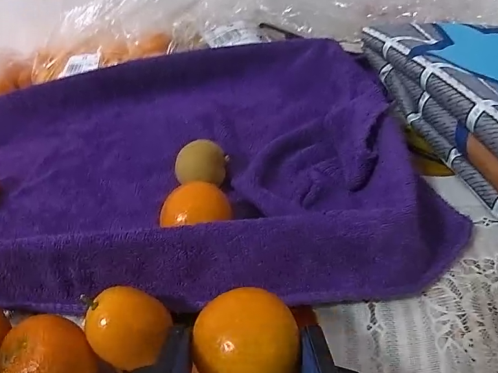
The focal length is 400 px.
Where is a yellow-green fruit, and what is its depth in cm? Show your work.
Location: (199, 161)
Edge pixels: (175, 161), (225, 163)
Apparent span = sqrt((225 - 175)^2 + (163 - 161)^2) = 50 px
True span ≈ 2.6 cm
Depth = focal length * true span / apparent span = 400 * 2.6 / 50 = 20.8 cm
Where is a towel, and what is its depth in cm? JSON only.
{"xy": [335, 217], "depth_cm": 14.0}
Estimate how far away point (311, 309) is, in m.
0.155
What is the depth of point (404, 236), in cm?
13.8
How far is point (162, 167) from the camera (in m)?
0.234
